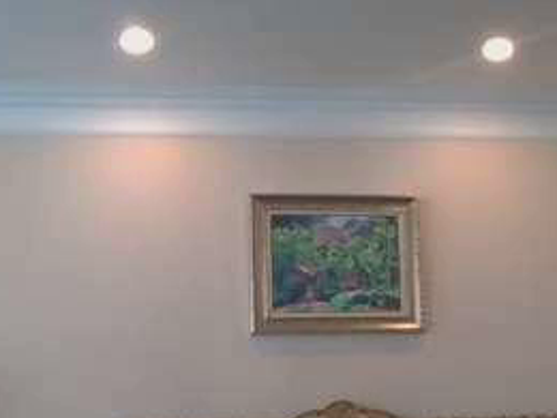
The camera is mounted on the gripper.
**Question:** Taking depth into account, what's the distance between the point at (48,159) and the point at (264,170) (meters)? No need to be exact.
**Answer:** 0.95

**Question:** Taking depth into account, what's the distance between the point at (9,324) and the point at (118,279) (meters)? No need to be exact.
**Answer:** 0.49

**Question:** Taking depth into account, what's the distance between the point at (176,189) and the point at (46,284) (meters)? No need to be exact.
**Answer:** 0.70

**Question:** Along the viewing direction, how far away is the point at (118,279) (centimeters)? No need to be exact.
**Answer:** 361

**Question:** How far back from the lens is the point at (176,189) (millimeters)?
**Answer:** 3760

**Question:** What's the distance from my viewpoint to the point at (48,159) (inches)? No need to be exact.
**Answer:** 147

